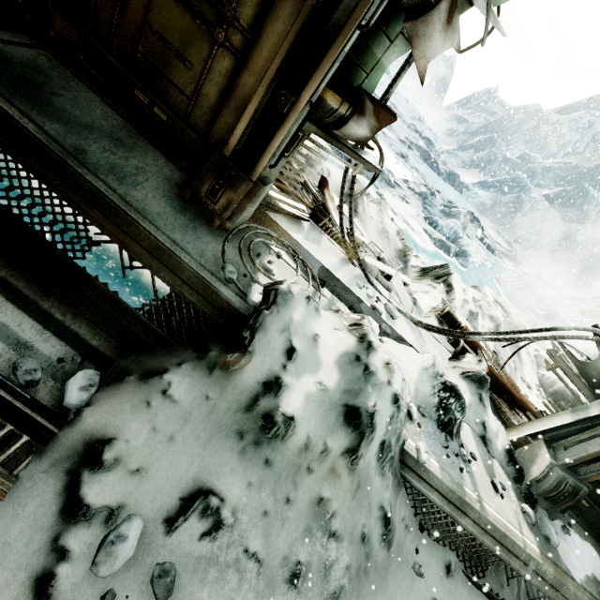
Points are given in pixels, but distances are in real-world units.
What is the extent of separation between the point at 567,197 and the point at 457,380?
51675 millimetres

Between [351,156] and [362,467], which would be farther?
[351,156]

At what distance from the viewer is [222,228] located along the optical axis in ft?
7.54

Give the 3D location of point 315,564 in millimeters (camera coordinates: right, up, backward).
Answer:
(82, -1402, -1588)

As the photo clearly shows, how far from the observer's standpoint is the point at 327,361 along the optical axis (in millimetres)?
2014

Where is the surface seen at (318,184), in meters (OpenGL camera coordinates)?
(0.27, 1.69, -4.37)

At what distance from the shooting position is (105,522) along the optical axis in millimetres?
1238

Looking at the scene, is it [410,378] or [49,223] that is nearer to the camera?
[49,223]

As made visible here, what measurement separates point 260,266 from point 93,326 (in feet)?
3.76

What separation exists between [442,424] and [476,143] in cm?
6034

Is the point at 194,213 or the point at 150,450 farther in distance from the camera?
the point at 194,213

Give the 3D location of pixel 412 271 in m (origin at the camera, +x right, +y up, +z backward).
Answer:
(2.37, 0.60, -6.29)

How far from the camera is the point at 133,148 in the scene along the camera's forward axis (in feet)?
7.25

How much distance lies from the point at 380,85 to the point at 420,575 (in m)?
80.4

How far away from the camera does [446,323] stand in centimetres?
442

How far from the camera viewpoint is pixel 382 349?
219 cm

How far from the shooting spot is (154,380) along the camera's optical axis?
1.63 metres

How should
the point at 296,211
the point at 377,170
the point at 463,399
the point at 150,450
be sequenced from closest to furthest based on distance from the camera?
the point at 150,450
the point at 463,399
the point at 377,170
the point at 296,211

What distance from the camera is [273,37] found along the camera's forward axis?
6.23 feet

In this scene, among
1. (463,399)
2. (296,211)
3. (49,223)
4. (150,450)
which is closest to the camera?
(150,450)

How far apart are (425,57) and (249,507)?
3148 millimetres

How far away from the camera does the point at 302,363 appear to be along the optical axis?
75.2 inches

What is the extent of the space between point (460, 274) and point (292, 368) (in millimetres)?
12855
